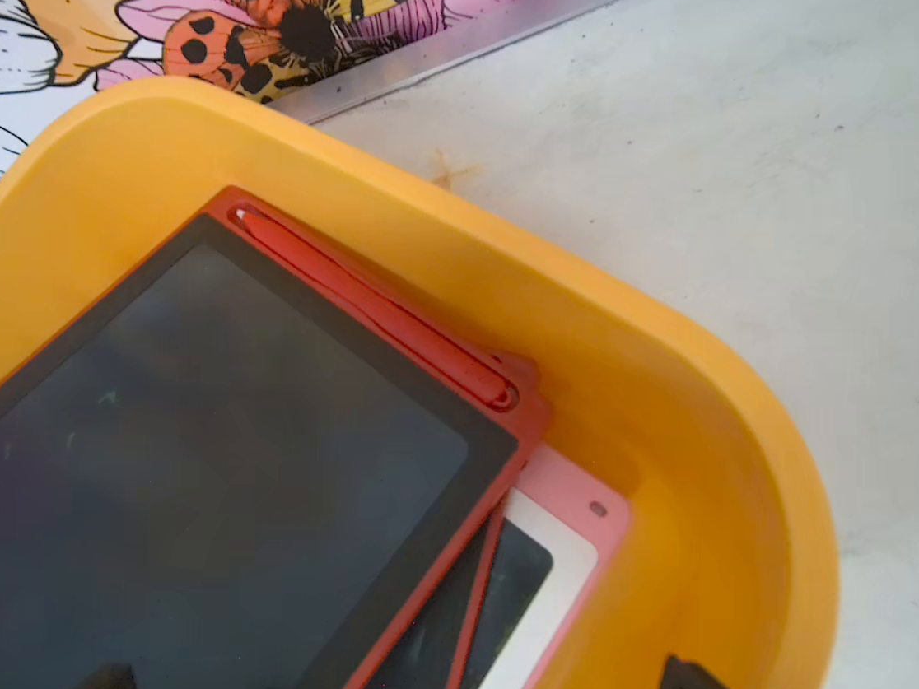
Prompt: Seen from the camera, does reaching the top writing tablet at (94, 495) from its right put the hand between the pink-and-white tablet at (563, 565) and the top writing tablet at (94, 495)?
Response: yes

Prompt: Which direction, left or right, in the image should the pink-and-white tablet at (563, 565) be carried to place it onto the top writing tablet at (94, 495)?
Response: left

